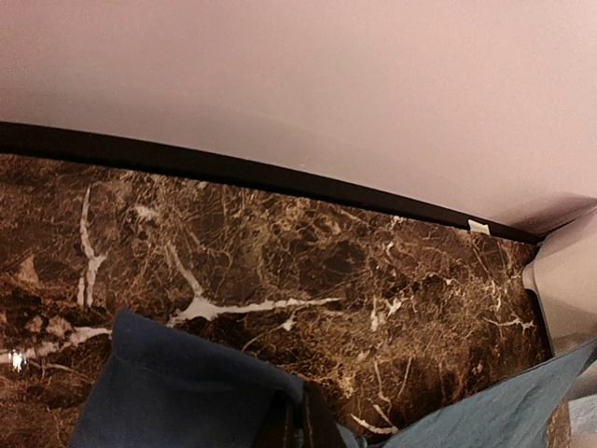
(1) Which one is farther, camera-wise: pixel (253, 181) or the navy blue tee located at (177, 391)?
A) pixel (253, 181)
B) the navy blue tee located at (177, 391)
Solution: A) pixel (253, 181)
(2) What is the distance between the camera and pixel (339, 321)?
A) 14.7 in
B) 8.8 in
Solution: B) 8.8 in
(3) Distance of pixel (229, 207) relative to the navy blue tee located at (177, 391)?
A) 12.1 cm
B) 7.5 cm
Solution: A) 12.1 cm
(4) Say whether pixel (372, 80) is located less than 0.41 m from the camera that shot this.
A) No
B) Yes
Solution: B) Yes
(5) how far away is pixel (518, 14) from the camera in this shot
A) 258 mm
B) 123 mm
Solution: B) 123 mm
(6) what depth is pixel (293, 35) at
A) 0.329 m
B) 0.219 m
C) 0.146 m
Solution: C) 0.146 m
